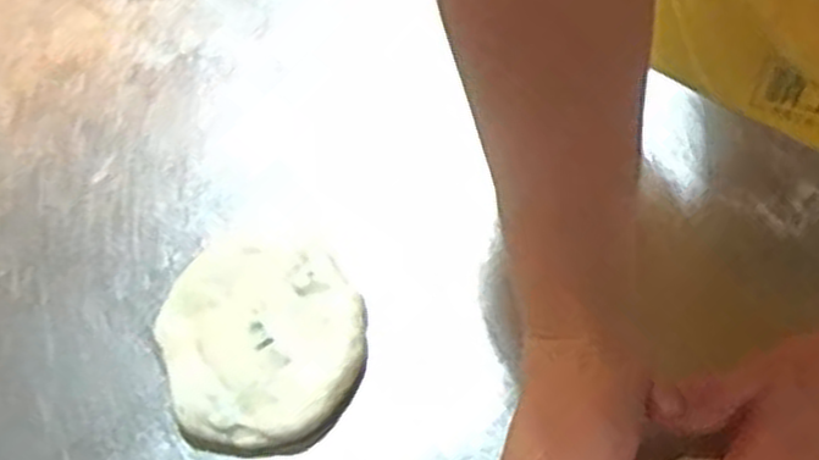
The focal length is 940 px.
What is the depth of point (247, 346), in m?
0.387
